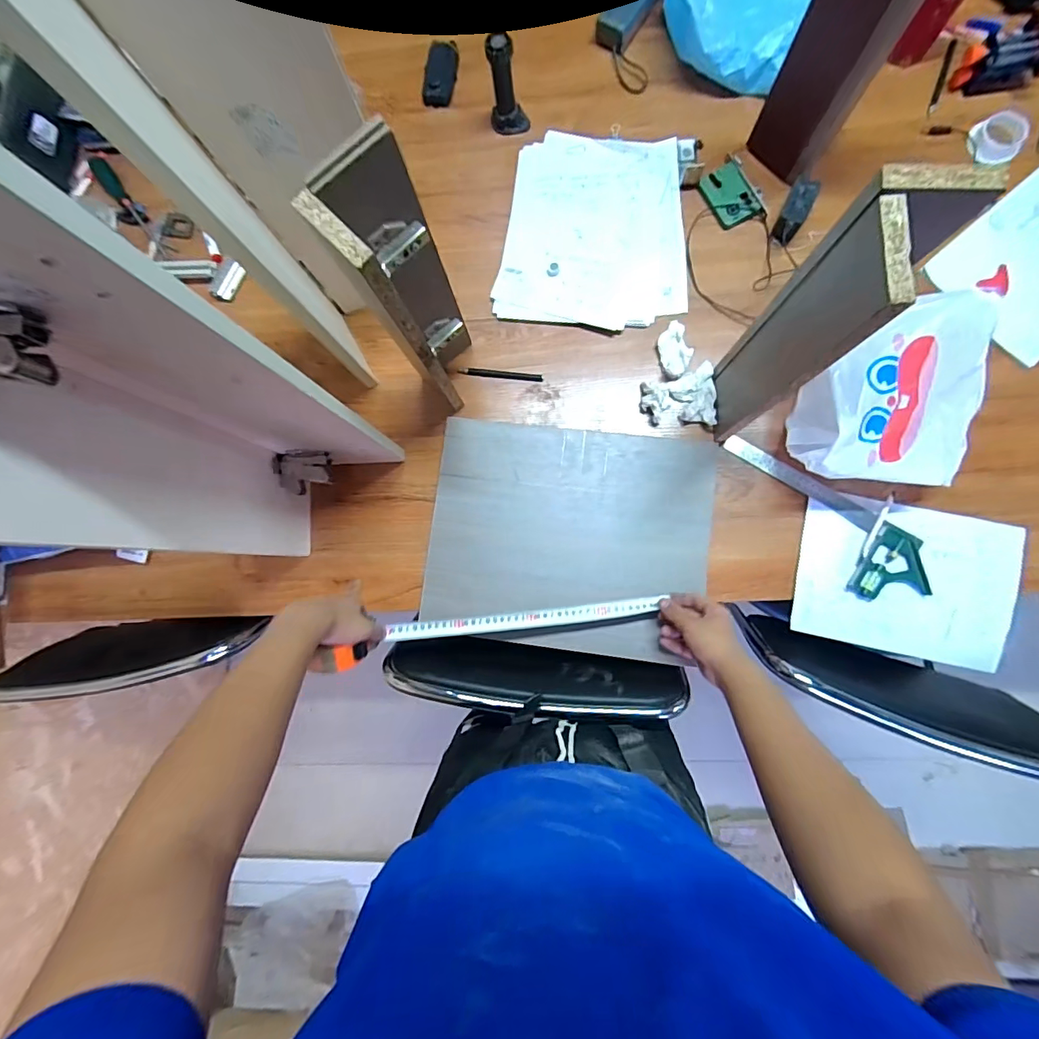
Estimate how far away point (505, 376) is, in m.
0.766
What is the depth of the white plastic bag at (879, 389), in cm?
64.0
